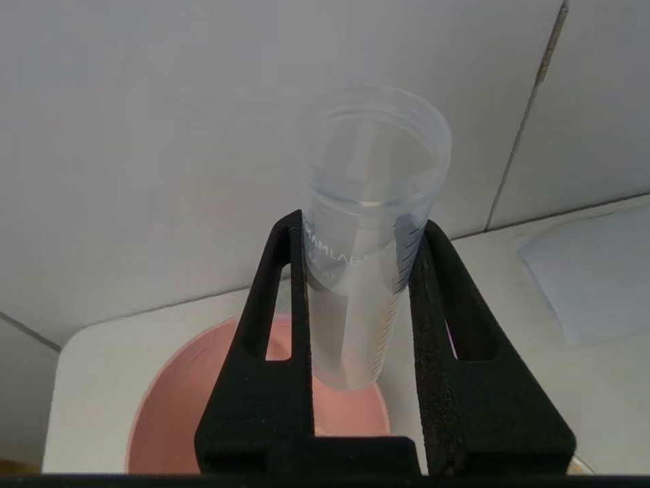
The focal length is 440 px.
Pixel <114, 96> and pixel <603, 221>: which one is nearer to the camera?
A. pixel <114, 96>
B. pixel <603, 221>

A

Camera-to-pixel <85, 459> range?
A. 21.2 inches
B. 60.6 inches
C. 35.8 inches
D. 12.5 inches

D

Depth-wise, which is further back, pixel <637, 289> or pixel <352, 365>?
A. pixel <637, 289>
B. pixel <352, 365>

A

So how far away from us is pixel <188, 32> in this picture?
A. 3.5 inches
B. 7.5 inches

B

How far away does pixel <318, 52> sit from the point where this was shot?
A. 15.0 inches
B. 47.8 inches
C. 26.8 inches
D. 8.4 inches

D

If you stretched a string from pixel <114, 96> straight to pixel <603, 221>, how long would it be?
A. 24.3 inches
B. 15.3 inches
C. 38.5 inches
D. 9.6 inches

B

